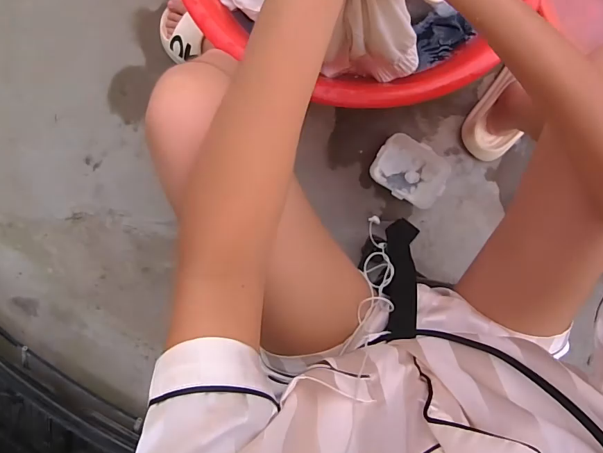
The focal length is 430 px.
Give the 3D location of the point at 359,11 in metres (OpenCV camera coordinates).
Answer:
(0.052, -0.200, 0.362)

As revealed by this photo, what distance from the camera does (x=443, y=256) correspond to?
748mm

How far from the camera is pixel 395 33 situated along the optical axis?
1.420 ft

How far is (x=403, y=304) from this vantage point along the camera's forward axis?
47.3 cm

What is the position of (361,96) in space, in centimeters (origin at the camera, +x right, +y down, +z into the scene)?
(7.8, -17.0, 54.1)

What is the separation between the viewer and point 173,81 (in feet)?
0.964

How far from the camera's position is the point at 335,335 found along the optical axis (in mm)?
415

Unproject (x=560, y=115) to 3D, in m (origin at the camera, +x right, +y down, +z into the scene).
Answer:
(0.157, -0.063, 0.218)

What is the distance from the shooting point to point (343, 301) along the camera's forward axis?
43.0 centimetres

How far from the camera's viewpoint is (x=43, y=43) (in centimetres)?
76.8

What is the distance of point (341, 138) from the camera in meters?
0.731

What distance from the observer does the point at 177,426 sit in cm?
20.4
